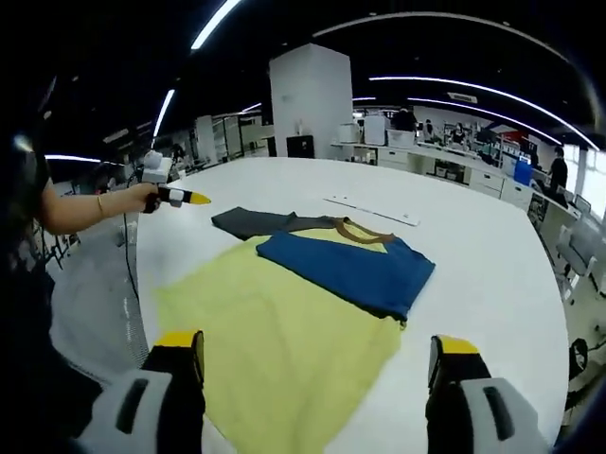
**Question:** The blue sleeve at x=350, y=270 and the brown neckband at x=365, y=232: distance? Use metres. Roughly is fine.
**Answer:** 0.13 metres

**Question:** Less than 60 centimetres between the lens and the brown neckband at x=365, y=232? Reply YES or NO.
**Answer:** YES

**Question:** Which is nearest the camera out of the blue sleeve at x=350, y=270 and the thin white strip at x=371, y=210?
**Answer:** the blue sleeve

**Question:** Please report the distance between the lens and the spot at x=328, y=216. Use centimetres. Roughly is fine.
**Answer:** 50 centimetres

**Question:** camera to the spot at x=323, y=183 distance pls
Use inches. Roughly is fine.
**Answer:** 30 inches

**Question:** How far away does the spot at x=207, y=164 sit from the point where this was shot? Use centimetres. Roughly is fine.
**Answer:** 521 centimetres

